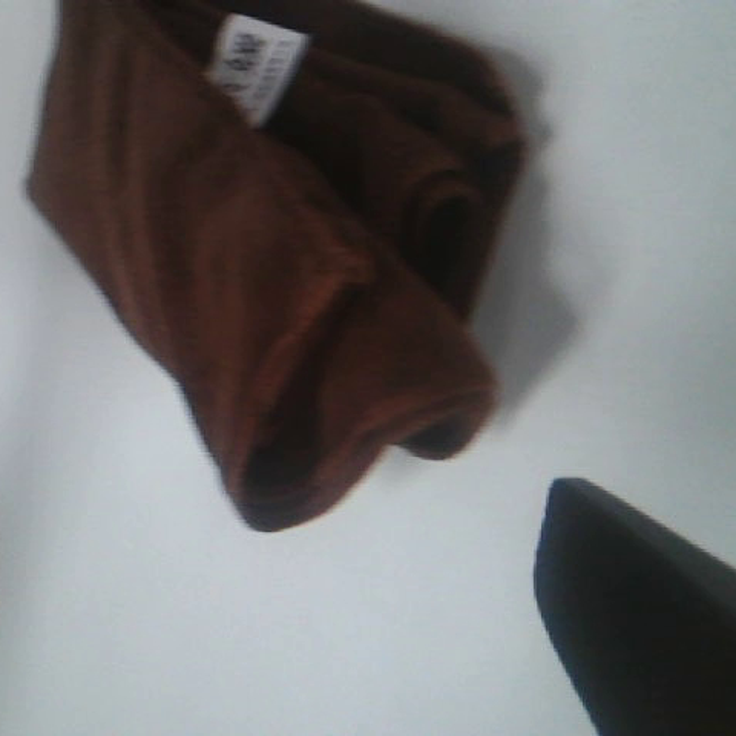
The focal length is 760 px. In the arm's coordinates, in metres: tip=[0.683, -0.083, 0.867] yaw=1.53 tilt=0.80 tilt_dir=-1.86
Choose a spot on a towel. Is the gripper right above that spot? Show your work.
Towel: at (276, 278)
Going straight down, the gripper lands at: (572, 399)
Gap right in the picture: about -0.038 m
Gap up in the picture: about 0.034 m
Picture right, in the arm's axes = (cos(yaw), sin(yaw)) = (cos(1.53), sin(1.53)) = (0.041, 0.999)
Picture up, in the arm's axes = (-sin(yaw), cos(yaw)) = (-0.999, 0.041)
Move = gap right * picture right + gap up * picture up = -0.038 * (0.041, 0.999) + 0.034 * (-0.999, 0.041) = (-0.036, -0.037) m
New position = tip + move = (0.683, -0.083) + (-0.036, -0.037) = (0.647, -0.120) m
Length of the move = sqrt((-0.036)^2 + (-0.037)^2) = 0.052 m
Lined up (within 0.02 m)? 0.052 >= 0.02, so no
